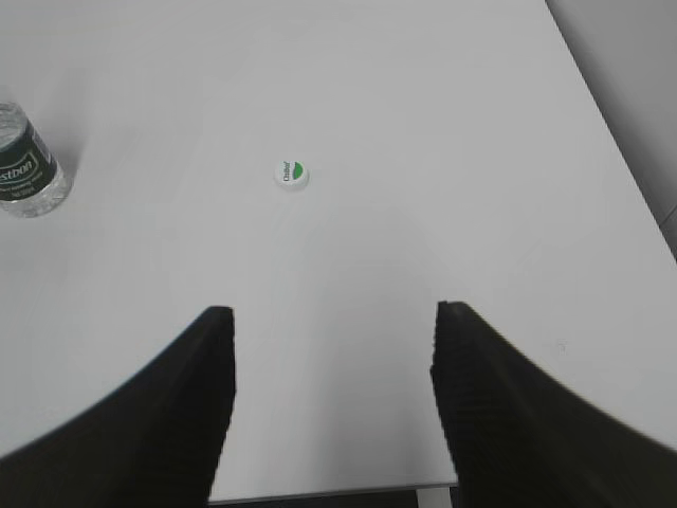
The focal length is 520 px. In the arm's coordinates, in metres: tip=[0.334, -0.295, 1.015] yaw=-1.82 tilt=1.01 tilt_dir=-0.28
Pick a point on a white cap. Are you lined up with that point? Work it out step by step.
White cap: at (292, 175)
Going straight down, the gripper lands at: (312, 494)
Error right in the image: about -0.021 m
Error up in the image: about 0.260 m
Image right, in the arm's axes = (cos(yaw), sin(yaw)) = (cos(-1.82), sin(-1.82)) = (-0.247, -0.969)
Image up, in the arm's axes = (-sin(yaw), cos(yaw)) = (0.969, -0.247)
Move = error right * image right + error up * image up = -0.021 * (-0.247, -0.969) + 0.260 * (0.969, -0.247) = (0.257, -0.044) m
New position = tip + move = (0.334, -0.295) + (0.257, -0.044) = (0.591, -0.339) m
Length of the move = sqrt(0.257^2 + (-0.044)^2) = 0.261 m
Lined up (within 0.02 m)? 0.261 >= 0.02, so no
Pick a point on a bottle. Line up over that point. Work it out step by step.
Bottle: at (34, 182)
Going straight down, the gripper lands at: (312, 494)
Error right in the image: about -0.229 m
Error up in the image: about 0.232 m
Image right, in the arm's axes = (cos(yaw), sin(yaw)) = (cos(-1.82), sin(-1.82)) = (-0.247, -0.969)
Image up, in the arm's axes = (-sin(yaw), cos(yaw)) = (0.969, -0.247)
Move = error right * image right + error up * image up = -0.229 * (-0.247, -0.969) + 0.232 * (0.969, -0.247) = (0.281, 0.165) m
New position = tip + move = (0.334, -0.295) + (0.281, 0.165) = (0.615, -0.130) m
Length of the move = sqrt(0.281^2 + 0.165^2) = 0.326 m
Lined up before the move (within 0.02 m)? 0.326 >= 0.02, so no
